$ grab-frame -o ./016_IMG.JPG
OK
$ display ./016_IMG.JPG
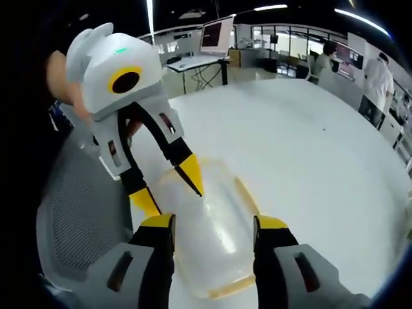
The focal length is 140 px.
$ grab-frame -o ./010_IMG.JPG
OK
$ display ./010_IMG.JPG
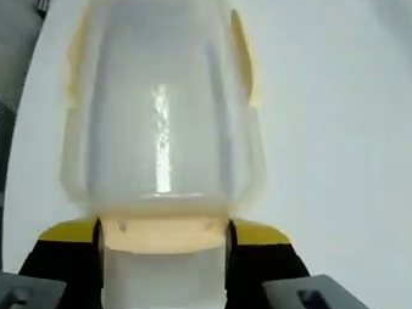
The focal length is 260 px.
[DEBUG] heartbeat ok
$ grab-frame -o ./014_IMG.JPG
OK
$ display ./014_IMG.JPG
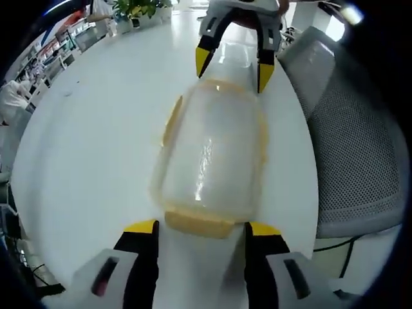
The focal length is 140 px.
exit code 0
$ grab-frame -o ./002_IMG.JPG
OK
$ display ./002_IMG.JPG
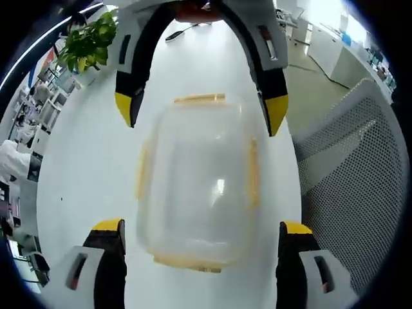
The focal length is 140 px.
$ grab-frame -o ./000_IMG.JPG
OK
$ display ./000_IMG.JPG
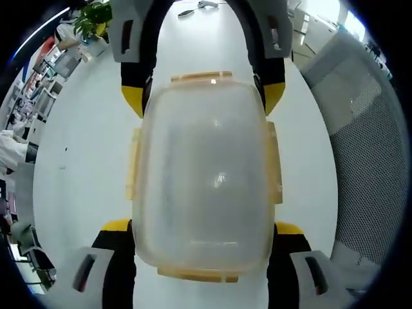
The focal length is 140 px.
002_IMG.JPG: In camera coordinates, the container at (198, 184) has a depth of 7.5 in.
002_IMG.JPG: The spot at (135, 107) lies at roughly 4.5 in from the camera.
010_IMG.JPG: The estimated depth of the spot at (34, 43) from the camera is 8.8 in.
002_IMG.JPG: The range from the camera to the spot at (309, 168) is 6.8 in.
